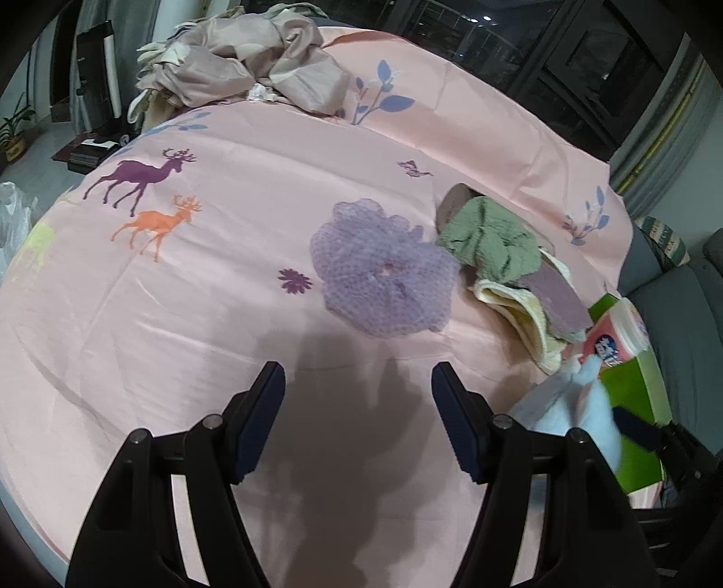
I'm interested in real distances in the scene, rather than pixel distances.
**Question:** Please determine how far apart point (x=533, y=88) and point (x=494, y=410) are.
**Answer:** 1354 mm

**Question:** Please determine how far apart point (x=380, y=367) and point (x=225, y=236) are.
**Answer:** 149 mm

**Question:** Please determine how far apart point (x=307, y=94) and point (x=417, y=70) are.
**Answer:** 230 mm

**Question:** Depth reading at point (x=380, y=367)?
**Answer:** 178 mm

**Question:** distance camera point (x=307, y=94)
**Answer:** 359 mm

**Question:** Does point (x=494, y=410) or point (x=417, y=70) sit farther from the camera?
**Answer:** point (x=417, y=70)

**Question:** Point (x=159, y=147): less than 150 mm from camera? (Y/N)
**Answer:** N

**Question:** So how far away from us is point (x=533, y=88) in this picture?
**Answer:** 793 mm

